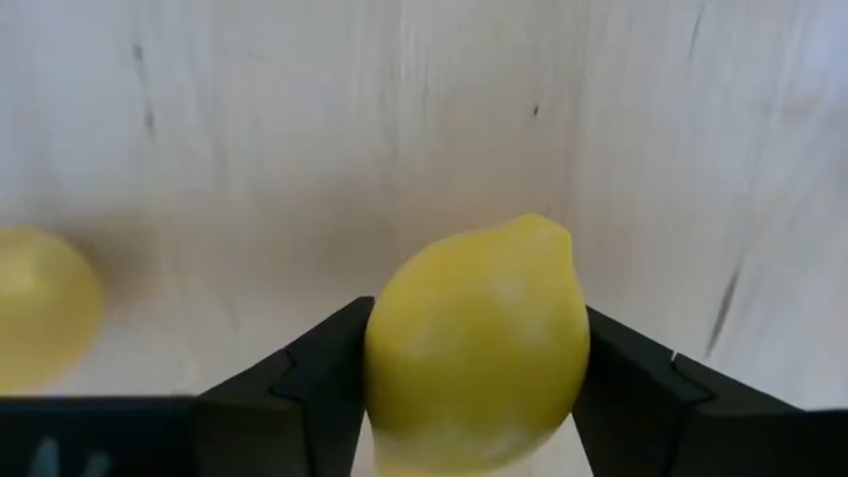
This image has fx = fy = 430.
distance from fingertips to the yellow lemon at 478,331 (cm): 4
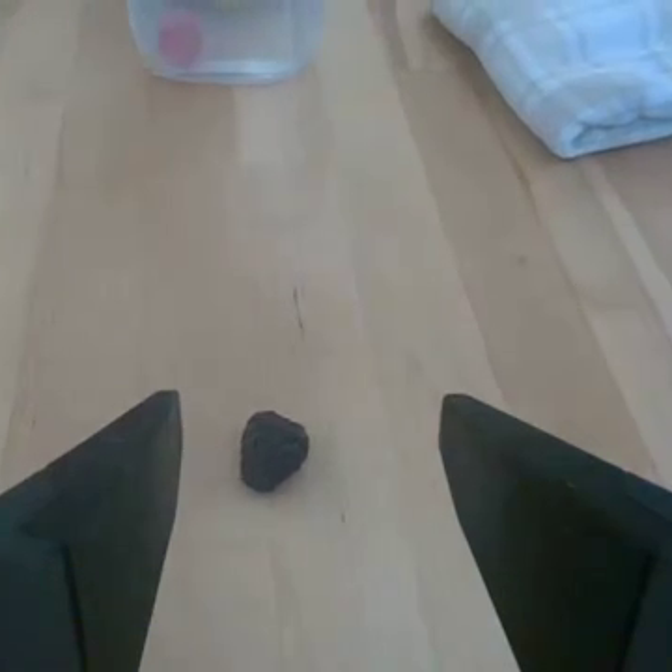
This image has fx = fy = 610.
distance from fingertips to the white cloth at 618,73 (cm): 30
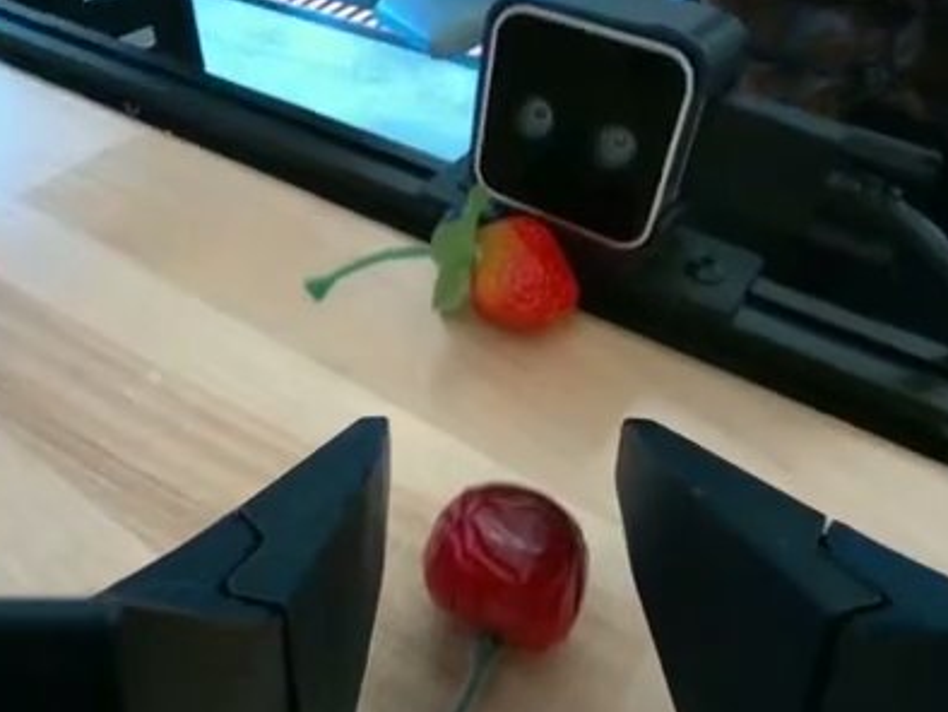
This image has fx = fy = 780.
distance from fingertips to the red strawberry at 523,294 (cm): 5
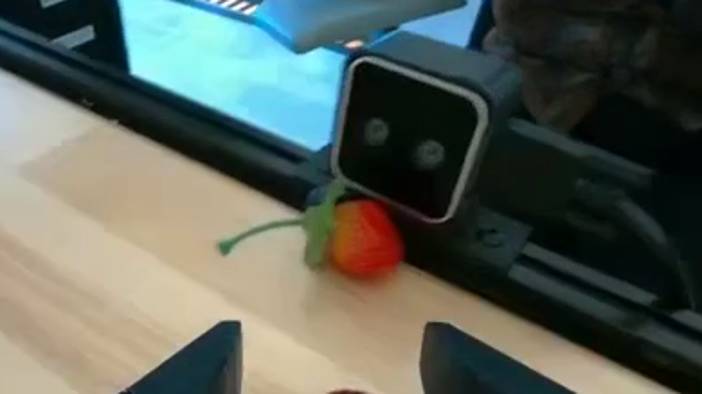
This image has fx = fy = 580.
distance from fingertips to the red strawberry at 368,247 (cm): 6
